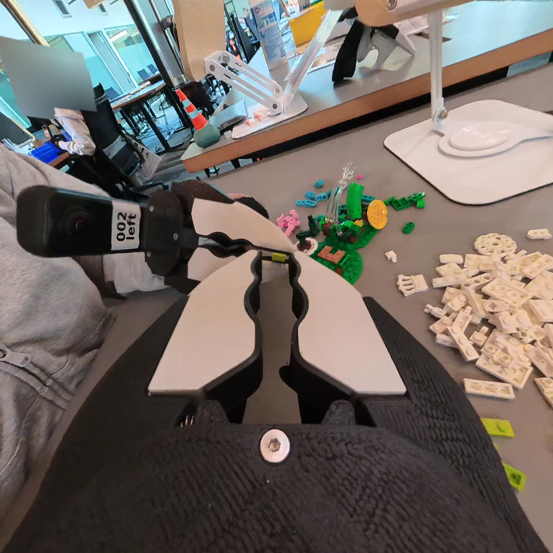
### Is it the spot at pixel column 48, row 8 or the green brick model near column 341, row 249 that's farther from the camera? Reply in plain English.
Between the green brick model near column 341, row 249 and the spot at pixel column 48, row 8, the one that lies farther from the camera is the spot at pixel column 48, row 8.

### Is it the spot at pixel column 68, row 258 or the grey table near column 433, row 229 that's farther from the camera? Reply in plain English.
Between the grey table near column 433, row 229 and the spot at pixel column 68, row 258, the one that lies farther from the camera is the spot at pixel column 68, row 258.

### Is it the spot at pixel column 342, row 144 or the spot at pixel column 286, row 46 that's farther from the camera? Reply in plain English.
Between the spot at pixel column 286, row 46 and the spot at pixel column 342, row 144, the one that lies farther from the camera is the spot at pixel column 286, row 46.

